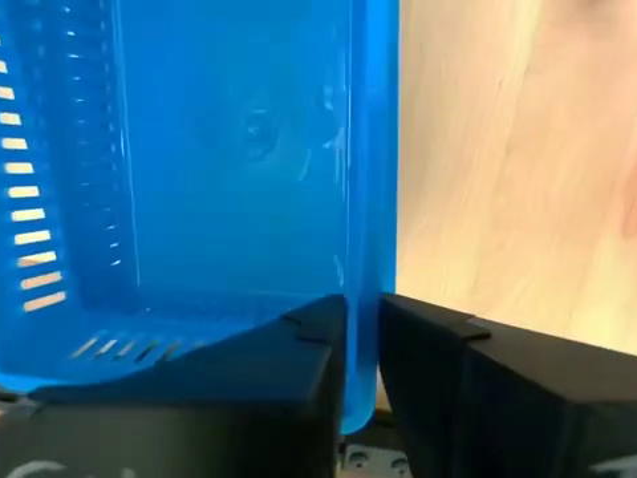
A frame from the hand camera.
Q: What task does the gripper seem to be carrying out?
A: Gripping a container by its rim
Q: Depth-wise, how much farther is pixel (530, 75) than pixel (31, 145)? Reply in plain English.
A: 4.9 cm farther.
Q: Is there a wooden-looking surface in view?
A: Yes, a light wood-toned surface is visible on the right.
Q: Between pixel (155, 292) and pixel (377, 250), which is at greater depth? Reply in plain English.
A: I'd go with pixel (155, 292).
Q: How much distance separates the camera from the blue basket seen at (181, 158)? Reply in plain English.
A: Roughly 19.5 cm from the viewpoint.
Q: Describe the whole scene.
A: A bright blue plastic container with slotted sides fills much of the left of the view, and no objects can be seen in the visible part of it. A pale wood-look surface lies to the right. Two dark gripper fingers at the bottom sit on either side of the container's rim.
